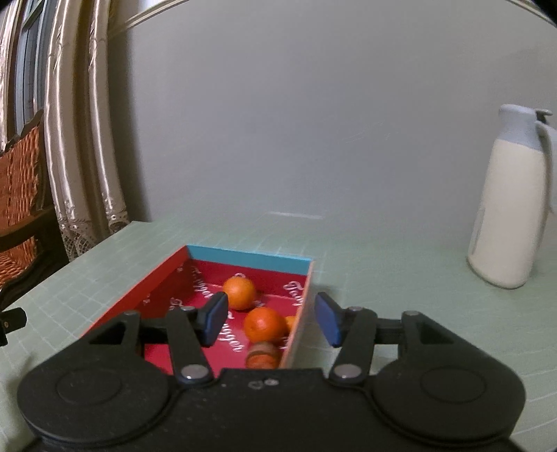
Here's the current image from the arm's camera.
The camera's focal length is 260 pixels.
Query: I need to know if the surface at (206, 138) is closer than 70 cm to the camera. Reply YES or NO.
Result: YES
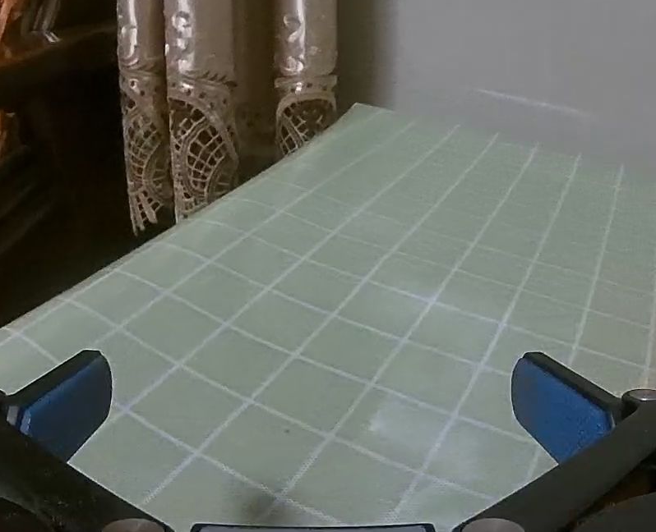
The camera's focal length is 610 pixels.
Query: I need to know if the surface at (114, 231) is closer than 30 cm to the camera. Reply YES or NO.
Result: NO
